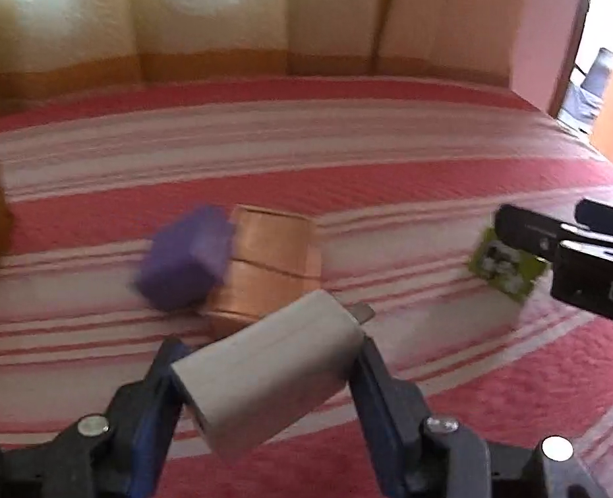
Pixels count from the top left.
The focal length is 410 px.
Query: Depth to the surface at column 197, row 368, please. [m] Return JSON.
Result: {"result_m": 0.088}
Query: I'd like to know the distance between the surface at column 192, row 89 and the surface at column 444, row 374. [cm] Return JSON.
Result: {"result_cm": 33.2}
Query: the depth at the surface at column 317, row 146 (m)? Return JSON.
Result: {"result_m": 0.297}
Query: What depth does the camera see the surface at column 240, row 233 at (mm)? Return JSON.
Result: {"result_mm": 187}
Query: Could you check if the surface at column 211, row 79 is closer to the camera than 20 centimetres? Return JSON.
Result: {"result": false}
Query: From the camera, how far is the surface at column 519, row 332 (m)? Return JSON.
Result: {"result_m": 0.186}
